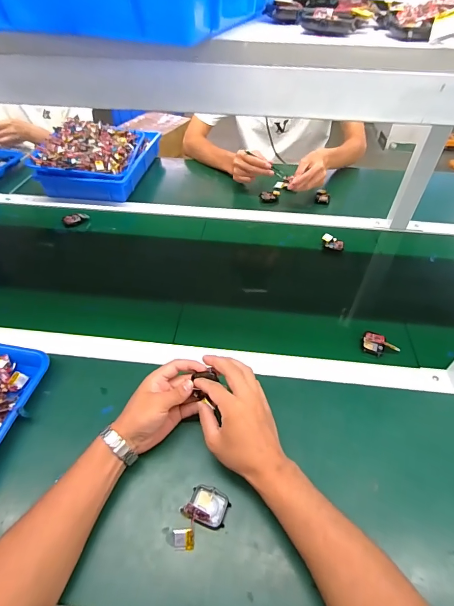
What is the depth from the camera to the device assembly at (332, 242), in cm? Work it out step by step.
Opposite edges: (321, 239), (344, 245)
Actual size across the view ~ 5.4 cm
Size in the image = sqrt((344 - 321)**2 + (245 - 239)**2) = 24 px
Focal length ~ 340 px
Depth = focal length * actual size / size in the image = 340 * 5.4 / 24 = 76.5 cm
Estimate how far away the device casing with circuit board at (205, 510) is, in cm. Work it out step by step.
Opposite edges: (184, 505), (223, 526)
Actual size across the view ~ 5.4 cm
Size in the image = sqrt((223 - 184)**2 + (526 - 505)**2) = 44 px
Depth = focal length * actual size / size in the image = 340 * 5.4 / 44 = 41.7 cm
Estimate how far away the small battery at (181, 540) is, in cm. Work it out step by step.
Opposite edges: (184, 528), (184, 550)
Actual size across the view ~ 2.5 cm
Size in the image = 550 - 528 = 22 px
Depth = focal length * actual size / size in the image = 340 * 2.5 / 22 = 38.6 cm
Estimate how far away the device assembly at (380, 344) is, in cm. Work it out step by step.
Opposite edges: (361, 339), (400, 352)
Actual size across the view ~ 7.0 cm
Size in the image = sqrt((400 - 361)**2 + (352 - 339)**2) = 41 px
Depth = focal length * actual size / size in the image = 340 * 7.0 / 41 = 58.0 cm
